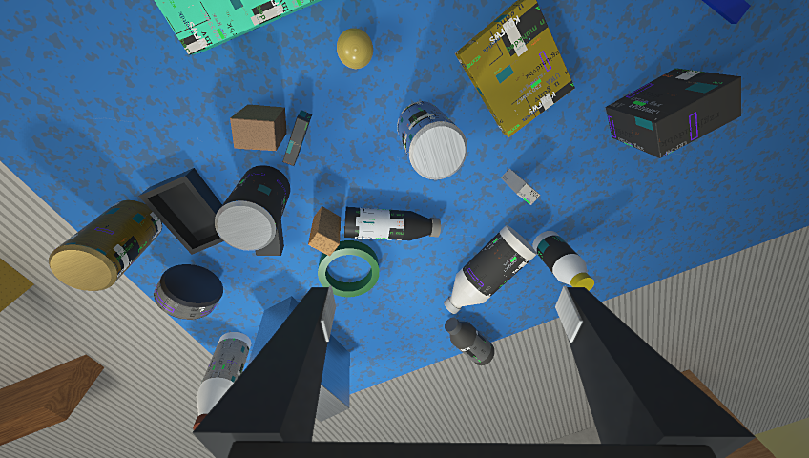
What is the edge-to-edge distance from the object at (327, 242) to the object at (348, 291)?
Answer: 1 inch
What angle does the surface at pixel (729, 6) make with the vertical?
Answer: 90 deg
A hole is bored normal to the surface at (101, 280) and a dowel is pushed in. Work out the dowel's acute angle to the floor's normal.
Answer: 0 deg
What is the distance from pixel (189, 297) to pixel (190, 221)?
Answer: 4 inches
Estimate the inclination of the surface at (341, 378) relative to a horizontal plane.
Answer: 90 deg
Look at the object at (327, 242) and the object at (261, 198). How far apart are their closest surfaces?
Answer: 2 inches
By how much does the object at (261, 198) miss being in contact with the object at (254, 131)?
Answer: 2 inches
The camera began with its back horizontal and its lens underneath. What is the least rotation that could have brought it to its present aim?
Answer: 31 deg
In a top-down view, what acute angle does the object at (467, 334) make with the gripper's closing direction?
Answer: 52 deg
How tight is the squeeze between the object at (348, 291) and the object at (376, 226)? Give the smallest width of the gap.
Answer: 1 inch
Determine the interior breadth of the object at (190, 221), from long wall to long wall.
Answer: 2 inches
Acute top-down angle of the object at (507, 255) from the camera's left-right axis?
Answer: 51 deg
